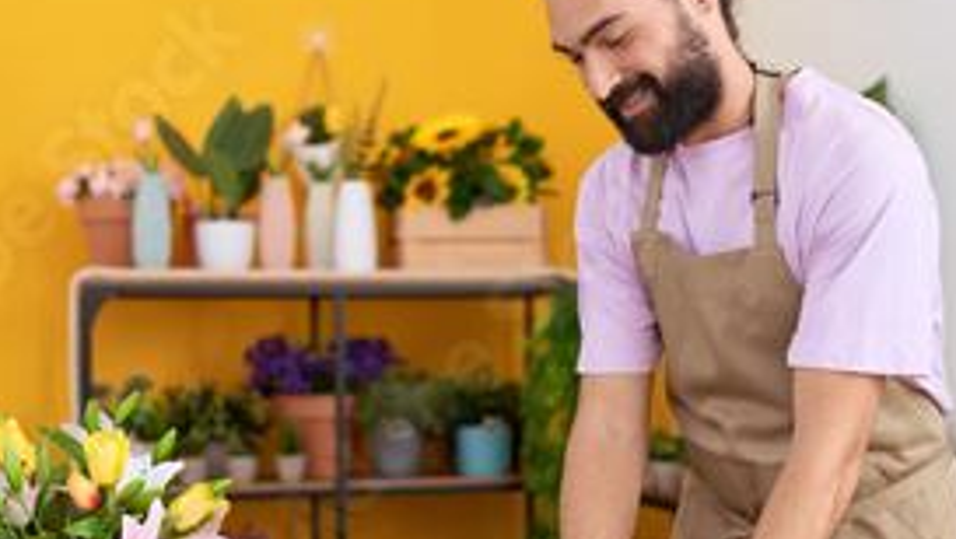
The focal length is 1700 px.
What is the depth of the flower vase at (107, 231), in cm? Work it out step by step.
Edge pixels: (104, 196), (104, 267)
True size: about 15.5 cm
Apparent size = 267 - 196 = 71 px
Distance = focal length * true size / apparent size = 1700 * 15.5 / 71 = 371.1 cm
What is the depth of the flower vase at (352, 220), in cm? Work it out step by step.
Edge pixels: (355, 178), (355, 272)
True size: about 20.9 cm
Apparent size = 272 - 178 = 94 px
Distance = focal length * true size / apparent size = 1700 * 20.9 / 94 = 378.0 cm
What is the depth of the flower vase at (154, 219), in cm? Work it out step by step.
Edge pixels: (152, 170), (152, 270)
True size: about 21.6 cm
Apparent size = 270 - 170 = 100 px
Distance = focal length * true size / apparent size = 1700 * 21.6 / 100 = 367.2 cm
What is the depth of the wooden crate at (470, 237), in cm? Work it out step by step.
Edge pixels: (395, 240), (546, 237)
True size: about 34.3 cm
Apparent size = sqrt((546 - 395)^2 + (240 - 237)^2) = 151 px
Distance = focal length * true size / apparent size = 1700 * 34.3 / 151 = 386.2 cm
